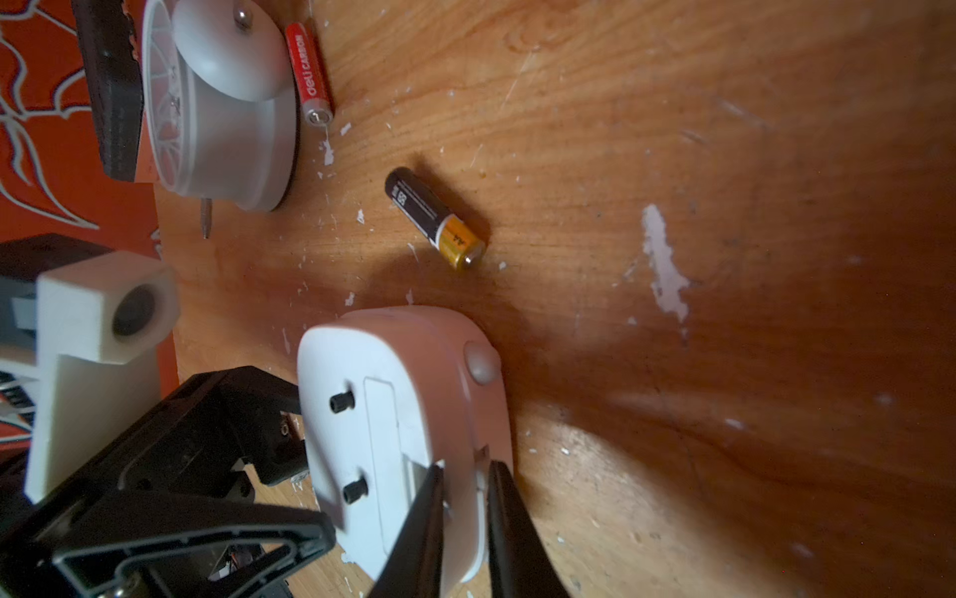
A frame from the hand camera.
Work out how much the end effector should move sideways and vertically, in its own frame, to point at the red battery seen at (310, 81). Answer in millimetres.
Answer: left: 82 millimetres / up: 101 millimetres
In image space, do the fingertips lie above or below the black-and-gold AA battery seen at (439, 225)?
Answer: below
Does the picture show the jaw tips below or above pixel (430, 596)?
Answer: above
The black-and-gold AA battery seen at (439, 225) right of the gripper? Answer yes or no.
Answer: no
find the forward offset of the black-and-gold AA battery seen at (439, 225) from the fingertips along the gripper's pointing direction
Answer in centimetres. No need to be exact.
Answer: 5 centimetres
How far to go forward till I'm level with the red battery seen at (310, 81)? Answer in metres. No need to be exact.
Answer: 0.13 metres
